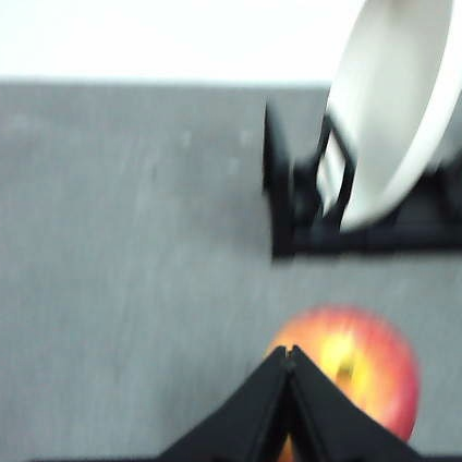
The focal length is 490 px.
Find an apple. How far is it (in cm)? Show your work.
Location: (357, 349)
Edge pixels: (297, 317), (417, 395)
Size in pixels = √((417 - 297)² + (395 - 317)²) = 143 px
Physical size ≈ 6.5 cm
Depth = focal length × physical size / size in pixels = 490 × 6.5 / 143 = 22.3 cm
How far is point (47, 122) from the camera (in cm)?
55.5
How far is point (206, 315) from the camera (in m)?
0.320
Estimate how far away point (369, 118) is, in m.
0.412
